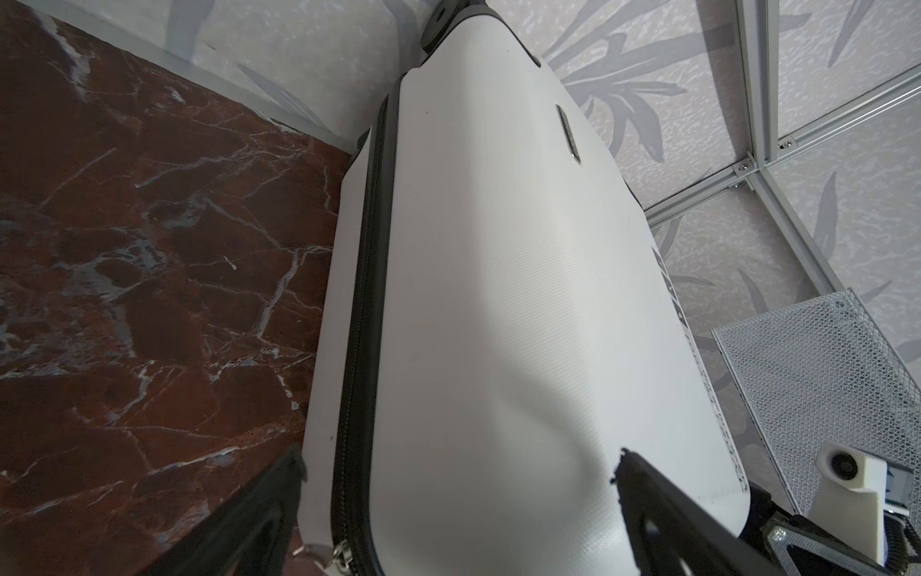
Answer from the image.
Input: From the jaws, how far left or right is the luggage seen at <510, 358>?
Output: right: 20 mm
Input: Distance the end effector must still advance to draw level with the luggage seen at <510, 358>?
Output: approximately 33 mm
